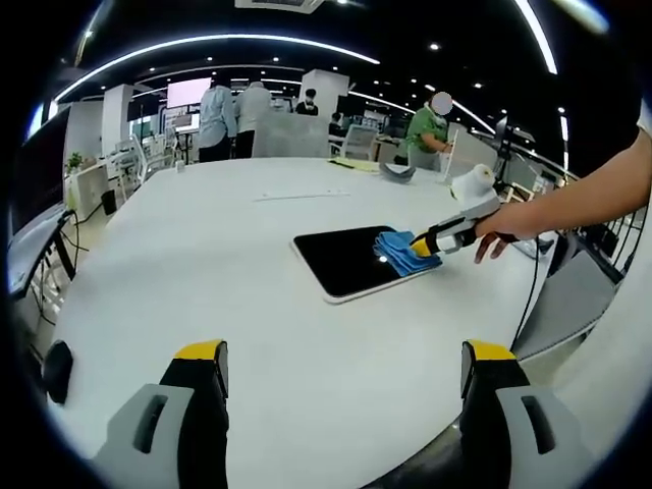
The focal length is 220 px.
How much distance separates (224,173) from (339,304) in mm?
729

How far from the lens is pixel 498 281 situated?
0.37m

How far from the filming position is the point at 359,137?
2.68 meters

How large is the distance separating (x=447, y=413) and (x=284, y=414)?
0.545 feet

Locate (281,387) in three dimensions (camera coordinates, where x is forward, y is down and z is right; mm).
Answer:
(173, 134, -55)

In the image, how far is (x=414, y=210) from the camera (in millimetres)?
640

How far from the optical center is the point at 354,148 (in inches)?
108.78

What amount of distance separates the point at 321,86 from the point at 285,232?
6212 millimetres

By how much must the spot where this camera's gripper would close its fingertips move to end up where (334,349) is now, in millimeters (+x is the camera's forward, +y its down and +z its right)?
(96, 61, -2)

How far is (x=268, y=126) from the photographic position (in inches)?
41.32

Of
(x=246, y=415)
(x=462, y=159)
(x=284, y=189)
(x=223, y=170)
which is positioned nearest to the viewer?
(x=246, y=415)

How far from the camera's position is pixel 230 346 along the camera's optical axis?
0.648 feet

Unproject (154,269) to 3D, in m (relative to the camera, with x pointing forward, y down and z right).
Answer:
(0.260, 0.034, -0.305)

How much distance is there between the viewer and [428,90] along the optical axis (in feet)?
14.30

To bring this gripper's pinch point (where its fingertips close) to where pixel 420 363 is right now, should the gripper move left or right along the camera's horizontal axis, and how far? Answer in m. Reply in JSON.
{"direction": "right", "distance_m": 0.097}

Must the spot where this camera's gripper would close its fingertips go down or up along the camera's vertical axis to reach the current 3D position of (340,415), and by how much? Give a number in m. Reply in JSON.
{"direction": "down", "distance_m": 0.104}

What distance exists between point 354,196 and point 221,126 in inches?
79.86

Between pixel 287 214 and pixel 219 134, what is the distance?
2.07 metres

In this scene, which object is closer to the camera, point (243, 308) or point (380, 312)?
point (243, 308)

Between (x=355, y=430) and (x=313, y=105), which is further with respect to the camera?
(x=313, y=105)

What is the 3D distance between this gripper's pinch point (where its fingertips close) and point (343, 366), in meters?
0.11

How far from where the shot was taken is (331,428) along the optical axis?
0.474 feet

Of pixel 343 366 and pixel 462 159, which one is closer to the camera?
pixel 343 366

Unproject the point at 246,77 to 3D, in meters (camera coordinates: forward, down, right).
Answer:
(4.231, -4.798, -2.599)

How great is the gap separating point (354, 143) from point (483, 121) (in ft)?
15.64

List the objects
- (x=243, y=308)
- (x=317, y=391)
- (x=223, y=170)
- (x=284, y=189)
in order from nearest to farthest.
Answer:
(x=317, y=391) → (x=243, y=308) → (x=284, y=189) → (x=223, y=170)

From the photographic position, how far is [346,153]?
2.77 metres
